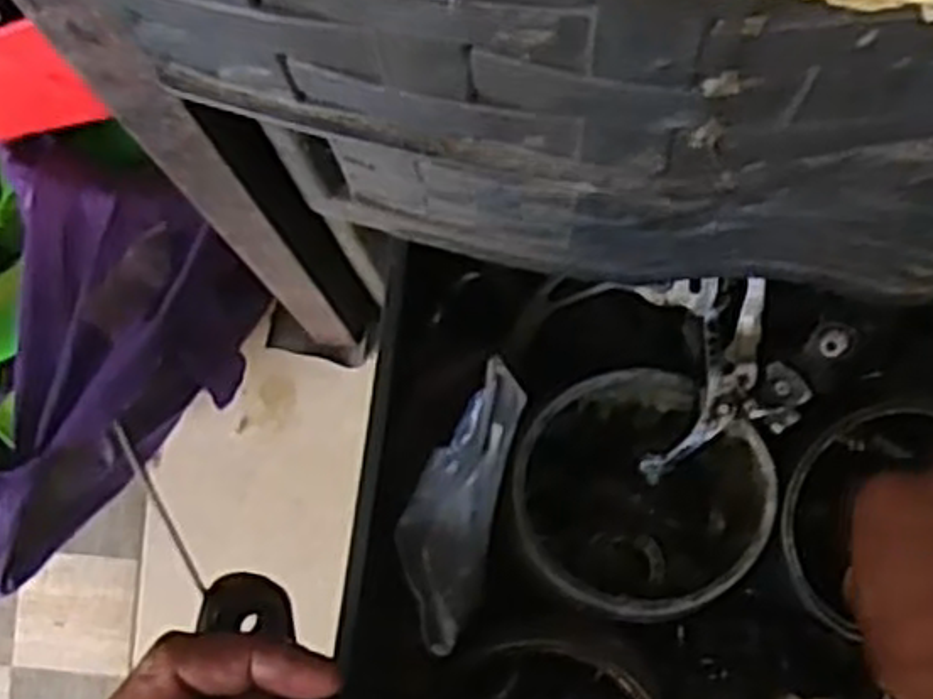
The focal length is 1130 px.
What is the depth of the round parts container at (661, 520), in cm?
47.6
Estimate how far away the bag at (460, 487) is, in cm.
43.2
